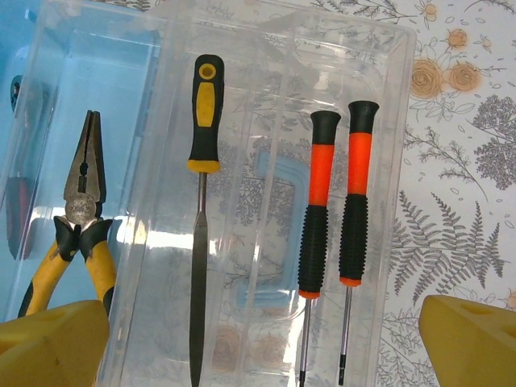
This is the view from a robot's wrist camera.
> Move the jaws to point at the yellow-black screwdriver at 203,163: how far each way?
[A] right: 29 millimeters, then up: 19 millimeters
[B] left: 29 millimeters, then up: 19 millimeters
B
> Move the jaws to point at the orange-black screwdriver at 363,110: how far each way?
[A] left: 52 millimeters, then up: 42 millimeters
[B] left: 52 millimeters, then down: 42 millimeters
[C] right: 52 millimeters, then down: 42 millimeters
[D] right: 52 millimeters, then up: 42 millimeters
D
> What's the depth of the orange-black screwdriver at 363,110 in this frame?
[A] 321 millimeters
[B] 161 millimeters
B
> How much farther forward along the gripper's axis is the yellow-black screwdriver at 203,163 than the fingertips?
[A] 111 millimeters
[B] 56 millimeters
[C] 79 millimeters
C
